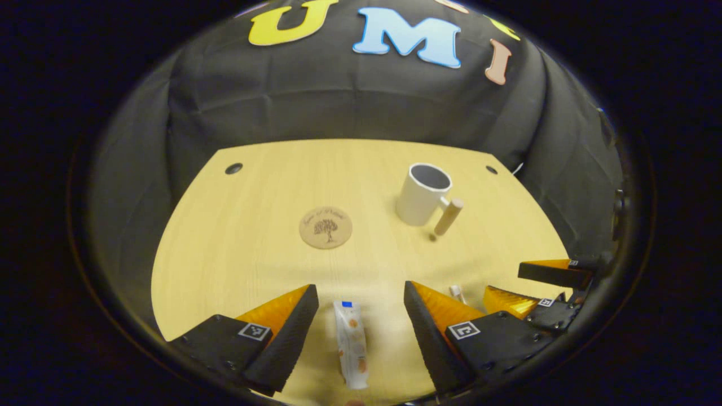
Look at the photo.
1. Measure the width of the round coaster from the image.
roughly 9.3 cm
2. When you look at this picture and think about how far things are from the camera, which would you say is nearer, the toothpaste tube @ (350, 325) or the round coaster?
the toothpaste tube
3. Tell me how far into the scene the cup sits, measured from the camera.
roughly 27.4 cm
